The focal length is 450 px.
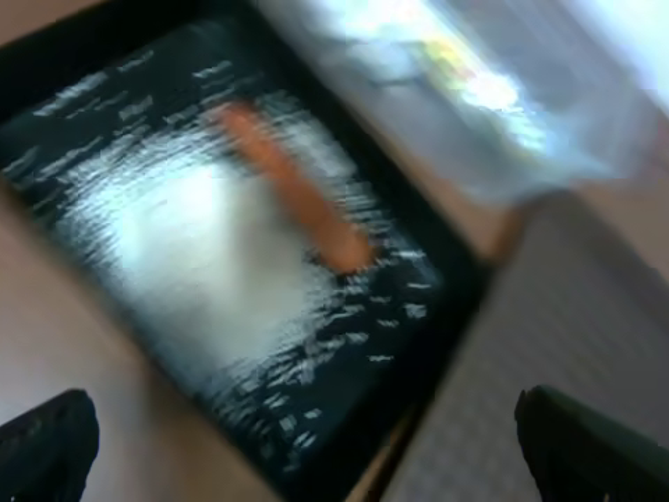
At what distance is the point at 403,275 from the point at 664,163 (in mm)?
364

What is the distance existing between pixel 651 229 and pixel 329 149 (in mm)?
345

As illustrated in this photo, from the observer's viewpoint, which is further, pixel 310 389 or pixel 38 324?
pixel 310 389

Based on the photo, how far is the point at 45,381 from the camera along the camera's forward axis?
211 mm

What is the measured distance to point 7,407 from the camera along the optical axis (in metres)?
0.20

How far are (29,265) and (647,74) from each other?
24.56 inches

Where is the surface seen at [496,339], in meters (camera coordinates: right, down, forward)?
(0.117, 0.064, 0.337)

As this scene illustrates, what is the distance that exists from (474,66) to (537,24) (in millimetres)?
101

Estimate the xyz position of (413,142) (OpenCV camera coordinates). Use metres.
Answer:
(0.058, -0.081, 0.342)

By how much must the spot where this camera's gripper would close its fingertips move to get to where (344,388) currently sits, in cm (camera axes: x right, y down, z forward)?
(1.3, 5.0, 18.1)

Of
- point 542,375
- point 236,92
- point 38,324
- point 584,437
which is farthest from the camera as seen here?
point 542,375

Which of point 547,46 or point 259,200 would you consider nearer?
point 259,200

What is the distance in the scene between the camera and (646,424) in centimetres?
38.2

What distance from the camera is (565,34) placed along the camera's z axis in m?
0.38

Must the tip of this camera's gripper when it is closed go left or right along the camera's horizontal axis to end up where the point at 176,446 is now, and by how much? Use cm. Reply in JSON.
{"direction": "left", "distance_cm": 7.5}

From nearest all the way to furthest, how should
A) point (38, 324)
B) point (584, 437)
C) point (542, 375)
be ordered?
point (584, 437) → point (38, 324) → point (542, 375)

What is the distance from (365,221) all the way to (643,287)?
0.29 meters

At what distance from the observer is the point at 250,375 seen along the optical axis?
0.25 metres

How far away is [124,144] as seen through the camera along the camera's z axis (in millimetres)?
251

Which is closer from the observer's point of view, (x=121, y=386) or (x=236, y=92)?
(x=121, y=386)

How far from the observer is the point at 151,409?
8.99 inches

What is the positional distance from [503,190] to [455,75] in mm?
93

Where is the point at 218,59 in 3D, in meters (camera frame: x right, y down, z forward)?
(-0.077, -0.125, 0.291)

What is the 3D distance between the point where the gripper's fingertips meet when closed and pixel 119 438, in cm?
17.1

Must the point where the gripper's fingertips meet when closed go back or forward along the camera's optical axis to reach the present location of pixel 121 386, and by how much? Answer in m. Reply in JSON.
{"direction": "forward", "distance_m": 0.130}

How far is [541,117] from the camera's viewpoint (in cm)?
32.0

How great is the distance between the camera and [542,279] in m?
0.37
